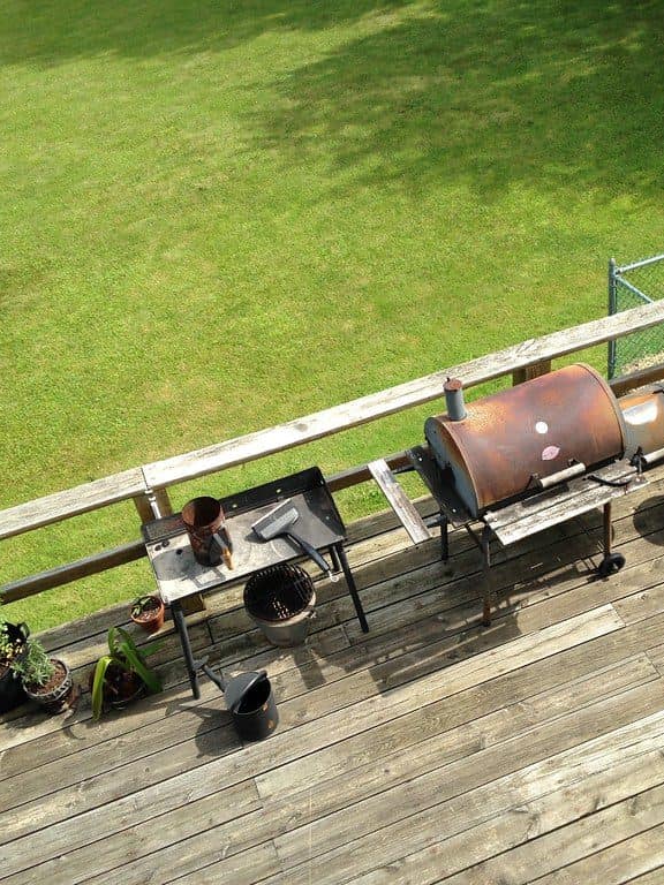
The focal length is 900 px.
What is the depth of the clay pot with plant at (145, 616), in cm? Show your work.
Opposite edges: (148, 594), (148, 634)
True size ≈ 21.8 cm
Size in the image = 634 - 594 = 40 px
Distance from the camera = focal length * true size / size in the image = 900 * 21.8 / 40 = 490.5 cm
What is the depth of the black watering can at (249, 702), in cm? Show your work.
Opposite edges: (253, 671), (253, 742)
True size ≈ 33.8 cm
Size in the image = 742 - 671 = 71 px
Distance from the camera = focal length * true size / size in the image = 900 * 33.8 / 71 = 428.5 cm
